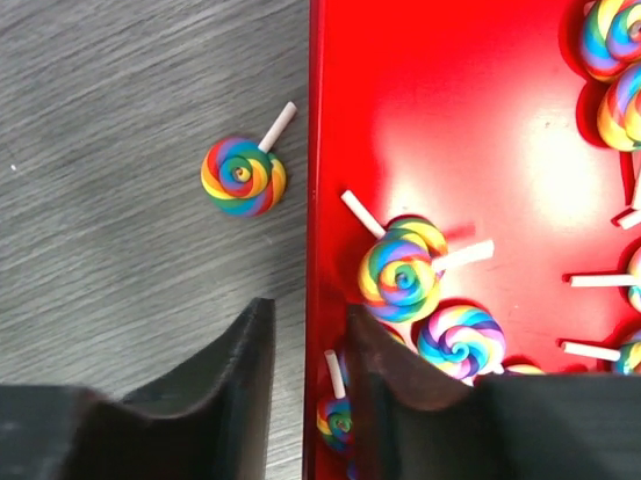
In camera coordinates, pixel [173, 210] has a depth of 0.155 m.
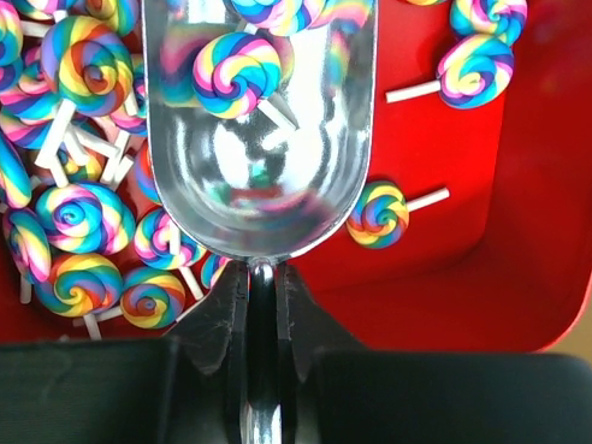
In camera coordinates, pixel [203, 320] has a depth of 0.092 m.
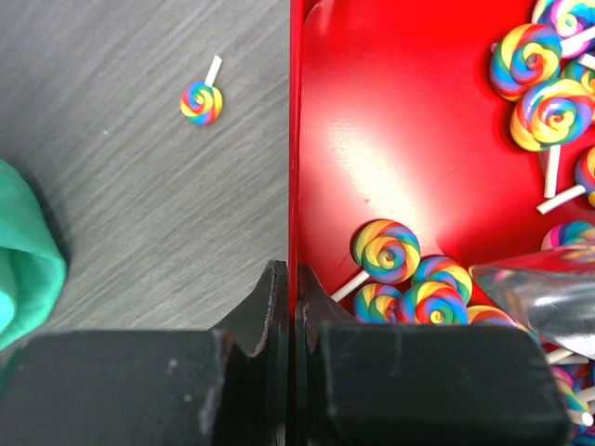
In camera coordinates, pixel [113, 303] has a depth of 0.255 m.
